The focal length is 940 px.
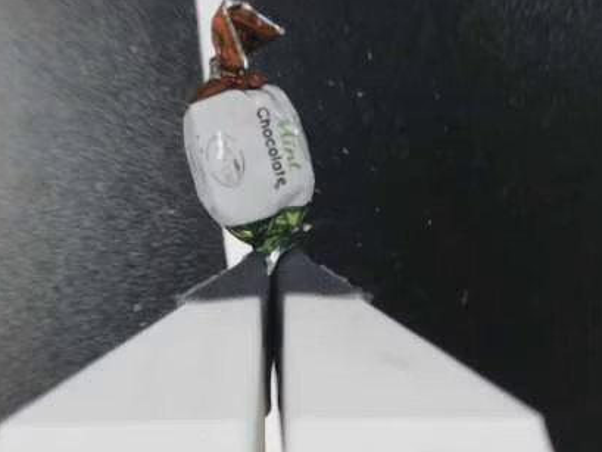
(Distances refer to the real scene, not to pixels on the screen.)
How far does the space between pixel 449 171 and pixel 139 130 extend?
80 mm

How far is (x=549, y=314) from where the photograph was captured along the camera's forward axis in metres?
0.24

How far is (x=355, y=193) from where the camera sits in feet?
0.79

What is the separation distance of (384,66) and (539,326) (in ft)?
0.25

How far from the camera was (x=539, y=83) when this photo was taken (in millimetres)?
242

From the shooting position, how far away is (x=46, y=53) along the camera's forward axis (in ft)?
0.79

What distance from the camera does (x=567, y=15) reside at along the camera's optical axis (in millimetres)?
240

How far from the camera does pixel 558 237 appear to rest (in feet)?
0.80

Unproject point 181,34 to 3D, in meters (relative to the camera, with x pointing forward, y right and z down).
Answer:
(0.237, -0.030, -0.048)

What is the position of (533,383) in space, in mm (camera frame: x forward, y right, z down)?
(242, 60, 41)

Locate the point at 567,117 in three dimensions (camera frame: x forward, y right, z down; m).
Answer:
(0.242, 0.067, -0.027)

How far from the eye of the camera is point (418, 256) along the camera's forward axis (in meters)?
0.24

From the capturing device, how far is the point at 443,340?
241mm

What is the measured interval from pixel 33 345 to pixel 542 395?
133mm

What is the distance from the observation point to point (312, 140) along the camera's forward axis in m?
0.24

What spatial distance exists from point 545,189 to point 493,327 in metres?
0.04

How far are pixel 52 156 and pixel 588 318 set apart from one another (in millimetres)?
144
